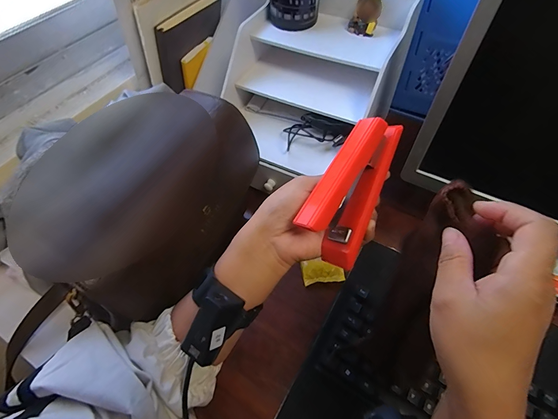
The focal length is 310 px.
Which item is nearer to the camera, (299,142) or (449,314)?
(449,314)

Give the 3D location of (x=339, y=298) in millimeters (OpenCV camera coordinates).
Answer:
(87, 128, 453)

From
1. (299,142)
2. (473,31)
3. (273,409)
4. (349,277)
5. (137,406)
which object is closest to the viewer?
(137,406)

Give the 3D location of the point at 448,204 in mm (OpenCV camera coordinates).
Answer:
(124, -3, 231)

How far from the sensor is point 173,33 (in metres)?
0.48

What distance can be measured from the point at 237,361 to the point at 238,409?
0.05 m

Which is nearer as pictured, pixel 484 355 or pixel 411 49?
pixel 484 355

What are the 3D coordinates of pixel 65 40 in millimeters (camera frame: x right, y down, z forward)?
(-340, -268, 500)

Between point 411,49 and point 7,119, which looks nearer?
point 7,119

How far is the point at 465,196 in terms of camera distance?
23.3cm

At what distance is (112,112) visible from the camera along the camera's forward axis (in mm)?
438

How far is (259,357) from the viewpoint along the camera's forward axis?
1.357 feet

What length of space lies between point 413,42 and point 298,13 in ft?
0.72

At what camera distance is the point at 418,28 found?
1.761 ft

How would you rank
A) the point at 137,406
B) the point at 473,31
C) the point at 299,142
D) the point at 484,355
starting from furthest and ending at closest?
the point at 299,142 → the point at 473,31 → the point at 137,406 → the point at 484,355

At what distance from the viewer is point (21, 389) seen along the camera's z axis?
236 millimetres

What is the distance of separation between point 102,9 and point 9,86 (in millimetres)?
196

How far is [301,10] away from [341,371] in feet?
1.68

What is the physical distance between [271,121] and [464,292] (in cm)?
41.9

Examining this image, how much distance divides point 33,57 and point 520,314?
648 millimetres

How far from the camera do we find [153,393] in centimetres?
28.2

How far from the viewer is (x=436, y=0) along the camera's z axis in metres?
0.50

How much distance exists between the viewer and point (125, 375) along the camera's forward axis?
0.26 metres
